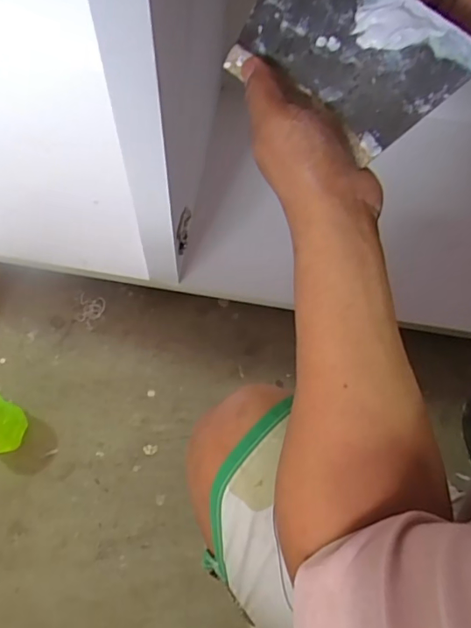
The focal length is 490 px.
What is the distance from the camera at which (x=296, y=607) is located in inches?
9.92

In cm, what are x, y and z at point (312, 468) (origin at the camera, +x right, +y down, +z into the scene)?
(4.2, 8.4, 27.0)

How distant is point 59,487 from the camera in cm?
60.1

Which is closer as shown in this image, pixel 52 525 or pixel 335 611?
pixel 335 611

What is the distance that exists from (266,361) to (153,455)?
0.640ft

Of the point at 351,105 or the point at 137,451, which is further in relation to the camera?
the point at 137,451

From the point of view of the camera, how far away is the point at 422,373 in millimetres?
684

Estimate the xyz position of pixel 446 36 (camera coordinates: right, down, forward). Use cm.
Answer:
(12.5, -16.5, 29.8)

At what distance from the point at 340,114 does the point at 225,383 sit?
1.397 feet

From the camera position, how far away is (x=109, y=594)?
562 millimetres

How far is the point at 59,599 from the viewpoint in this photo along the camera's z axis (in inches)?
21.86

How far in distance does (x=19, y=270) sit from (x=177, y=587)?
452 millimetres

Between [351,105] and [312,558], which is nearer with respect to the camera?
[312,558]

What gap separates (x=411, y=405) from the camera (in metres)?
0.285

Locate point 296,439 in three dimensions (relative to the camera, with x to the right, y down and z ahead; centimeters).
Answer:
(3.5, 7.3, 28.7)

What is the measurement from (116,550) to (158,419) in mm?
161

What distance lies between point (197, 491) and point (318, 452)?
0.391 ft

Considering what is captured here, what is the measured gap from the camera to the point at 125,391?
2.155 feet

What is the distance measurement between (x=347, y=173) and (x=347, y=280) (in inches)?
2.50

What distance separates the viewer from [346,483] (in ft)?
0.863

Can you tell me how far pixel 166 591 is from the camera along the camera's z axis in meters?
0.566

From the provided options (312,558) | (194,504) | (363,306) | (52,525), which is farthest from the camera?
(52,525)

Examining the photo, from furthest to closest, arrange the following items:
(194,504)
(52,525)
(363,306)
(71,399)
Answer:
(71,399) > (52,525) > (194,504) > (363,306)
